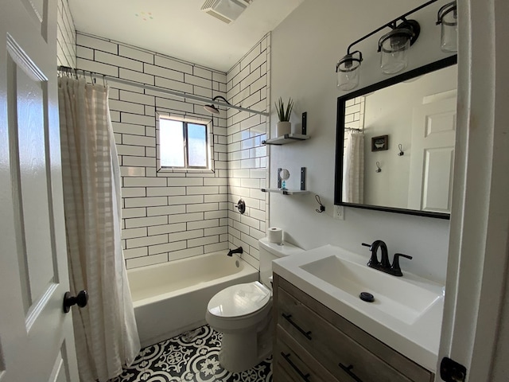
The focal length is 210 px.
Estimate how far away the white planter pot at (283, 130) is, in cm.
159.4
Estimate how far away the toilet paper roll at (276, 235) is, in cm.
175.8
